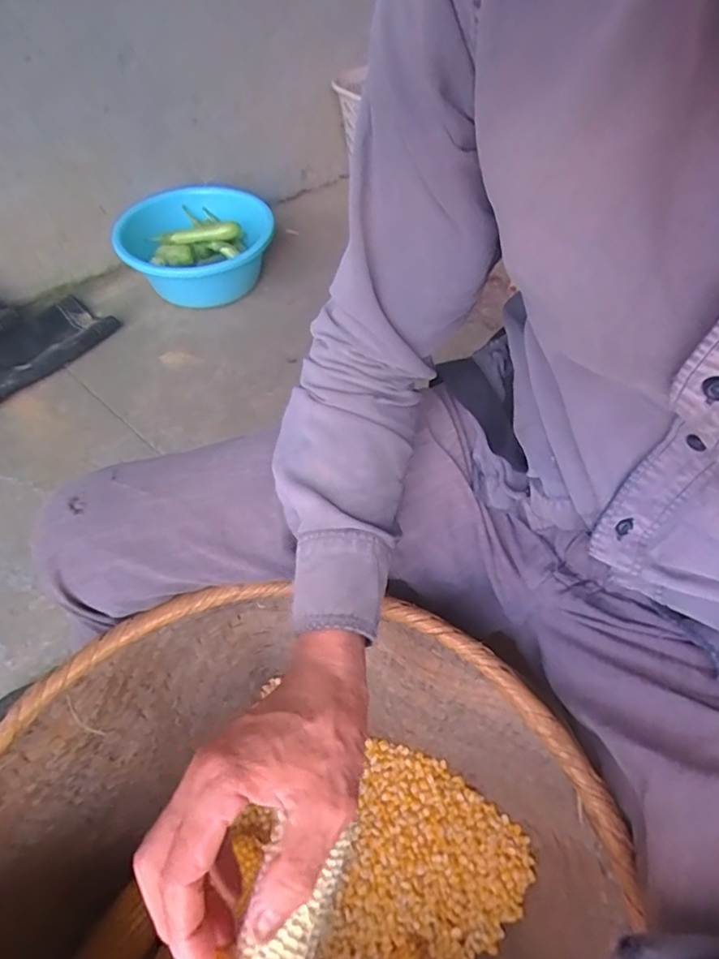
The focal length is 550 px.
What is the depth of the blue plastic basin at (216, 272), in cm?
129.5
